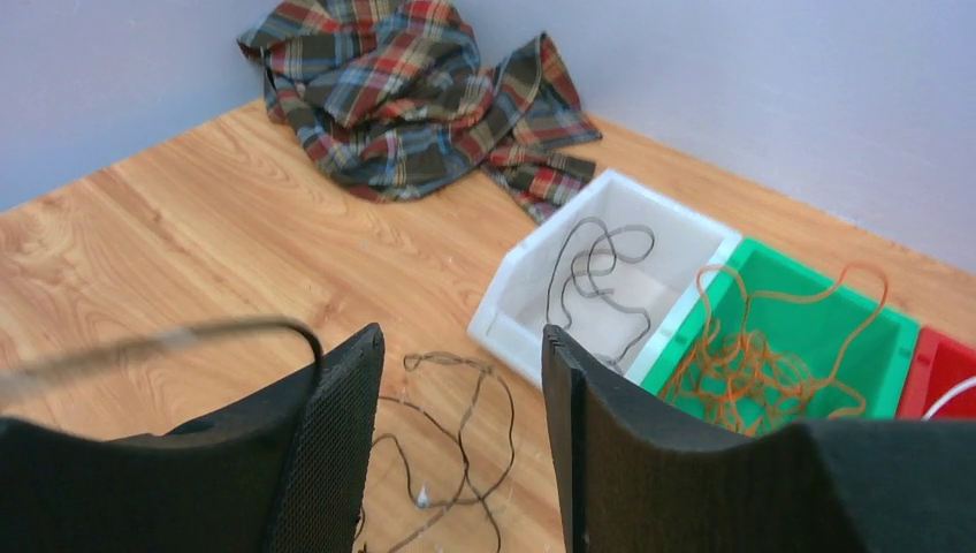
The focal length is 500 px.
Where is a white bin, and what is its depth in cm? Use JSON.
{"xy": [506, 312], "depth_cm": 38.2}
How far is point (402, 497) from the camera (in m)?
0.311
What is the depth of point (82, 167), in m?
0.522
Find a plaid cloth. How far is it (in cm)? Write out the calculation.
Position in the image: (403, 92)
Endpoints: (264, 81), (593, 125)
Size in pixels = √((593 - 264)² + (125 - 81)²) = 332 px
Real size ≈ 40.0 cm
Distance from the camera = focal length · real size / size in pixels = 500 · 40.0 / 332 = 60.2 cm
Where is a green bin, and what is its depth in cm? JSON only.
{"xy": [892, 317], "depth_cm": 32.7}
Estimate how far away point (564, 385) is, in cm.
11.3
